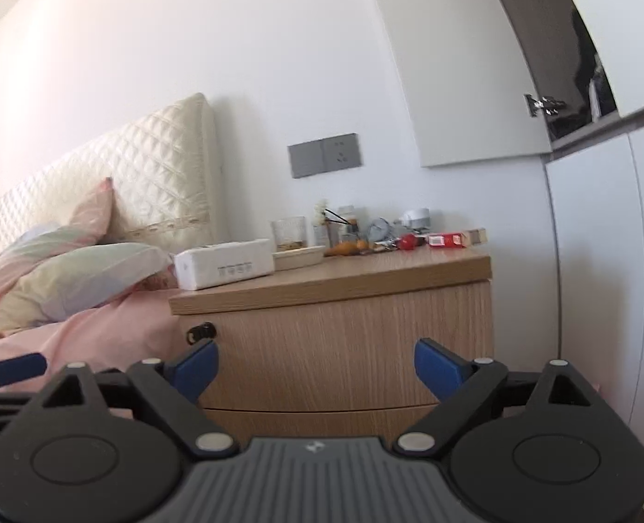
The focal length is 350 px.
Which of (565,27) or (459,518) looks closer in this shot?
(459,518)

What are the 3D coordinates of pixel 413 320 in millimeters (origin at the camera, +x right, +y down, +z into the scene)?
(102, 65, 369)

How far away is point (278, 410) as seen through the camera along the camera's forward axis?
0.42 m

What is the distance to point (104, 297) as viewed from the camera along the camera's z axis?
49.6 cm

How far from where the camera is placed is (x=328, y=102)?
80.7 cm

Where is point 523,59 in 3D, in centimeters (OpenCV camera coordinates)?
(51.9, -51.9, 66.4)

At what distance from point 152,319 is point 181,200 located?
0.35 metres

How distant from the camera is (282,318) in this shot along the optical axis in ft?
1.33

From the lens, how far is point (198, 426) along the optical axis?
0.197 ft

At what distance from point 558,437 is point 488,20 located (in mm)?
993

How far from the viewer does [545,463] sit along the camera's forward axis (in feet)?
0.14

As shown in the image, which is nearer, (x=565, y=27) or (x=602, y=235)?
(x=602, y=235)

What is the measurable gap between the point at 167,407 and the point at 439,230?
0.80 metres

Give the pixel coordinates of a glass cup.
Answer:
(289, 233)

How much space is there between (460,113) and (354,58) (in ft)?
1.00

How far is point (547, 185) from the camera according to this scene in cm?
71.8

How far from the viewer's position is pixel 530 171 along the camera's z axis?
2.374ft

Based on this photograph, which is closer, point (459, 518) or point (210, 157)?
point (459, 518)
